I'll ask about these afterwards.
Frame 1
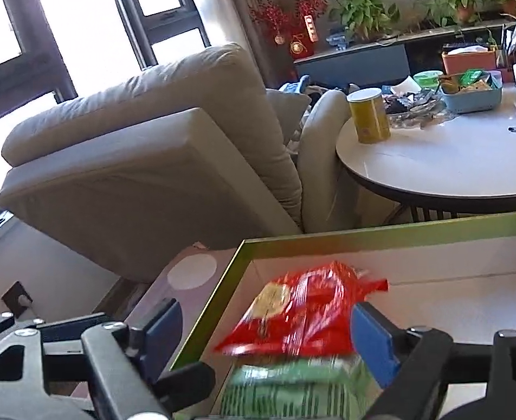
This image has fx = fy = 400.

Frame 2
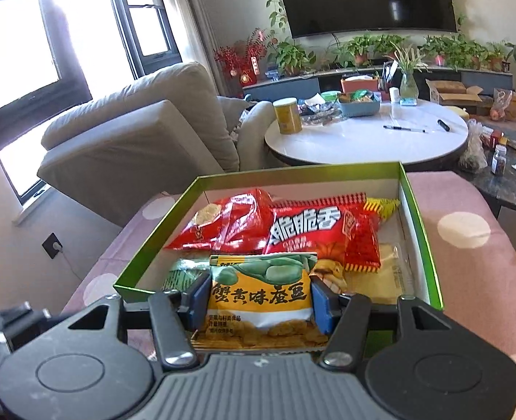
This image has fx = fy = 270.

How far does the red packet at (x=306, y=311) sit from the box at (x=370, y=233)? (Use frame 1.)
Estimated: 9.5 cm.
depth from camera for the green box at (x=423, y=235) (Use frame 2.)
The depth is 18.4 cm.
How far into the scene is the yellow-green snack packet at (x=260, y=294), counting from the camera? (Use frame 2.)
About 12.3 cm.
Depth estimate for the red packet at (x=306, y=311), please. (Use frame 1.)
The red packet at (x=306, y=311) sits about 30.2 cm away.
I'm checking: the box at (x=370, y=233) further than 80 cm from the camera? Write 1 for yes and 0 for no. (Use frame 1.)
0
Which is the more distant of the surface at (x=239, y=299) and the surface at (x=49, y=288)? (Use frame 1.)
The surface at (x=49, y=288), it's more distant.
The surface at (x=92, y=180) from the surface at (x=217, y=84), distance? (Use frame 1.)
My estimate is 24.8 cm.
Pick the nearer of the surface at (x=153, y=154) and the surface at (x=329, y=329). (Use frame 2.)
Going with the surface at (x=329, y=329).
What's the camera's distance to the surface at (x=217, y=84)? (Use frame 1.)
Close to 58.5 cm.
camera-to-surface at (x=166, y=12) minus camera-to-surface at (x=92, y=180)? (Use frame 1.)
The surface at (x=166, y=12) is 138.6 cm farther back.
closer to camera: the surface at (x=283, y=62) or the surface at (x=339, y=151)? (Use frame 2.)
That's the surface at (x=339, y=151).
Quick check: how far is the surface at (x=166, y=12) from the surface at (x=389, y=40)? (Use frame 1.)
Somewhere around 125.1 cm.
